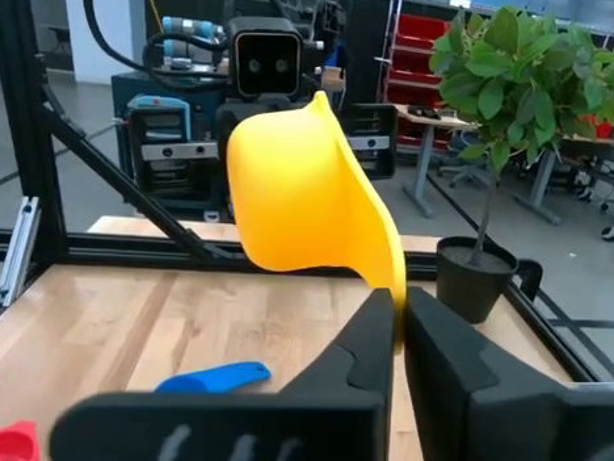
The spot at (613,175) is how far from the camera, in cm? 326.2 centimeters
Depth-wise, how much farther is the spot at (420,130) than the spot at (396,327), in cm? 347.7 centimeters
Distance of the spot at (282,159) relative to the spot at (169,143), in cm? 14.1 centimeters
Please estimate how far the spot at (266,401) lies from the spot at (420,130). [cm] 376.5 centimeters
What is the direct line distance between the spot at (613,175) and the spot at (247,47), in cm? 395.9 centimeters
